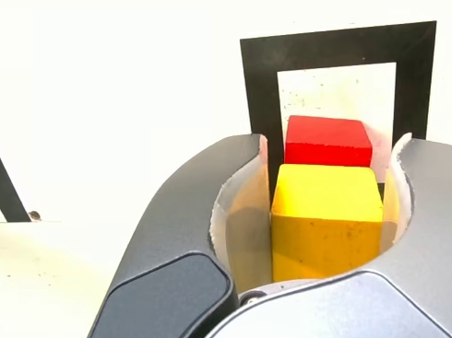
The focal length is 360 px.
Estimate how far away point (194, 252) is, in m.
0.07
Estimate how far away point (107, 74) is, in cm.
20.2
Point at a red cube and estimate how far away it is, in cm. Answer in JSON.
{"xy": [327, 142], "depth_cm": 16.7}
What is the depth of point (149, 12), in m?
0.18
